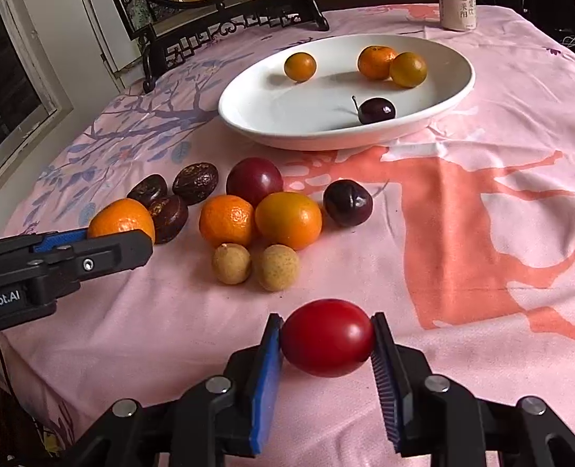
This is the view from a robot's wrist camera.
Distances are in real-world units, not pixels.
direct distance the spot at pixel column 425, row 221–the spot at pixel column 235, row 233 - 5 inches.
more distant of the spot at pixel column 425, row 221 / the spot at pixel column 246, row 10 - The spot at pixel column 246, row 10.
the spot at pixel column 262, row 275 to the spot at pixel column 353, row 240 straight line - 2 inches.
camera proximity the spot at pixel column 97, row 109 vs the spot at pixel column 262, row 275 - The spot at pixel column 262, row 275.
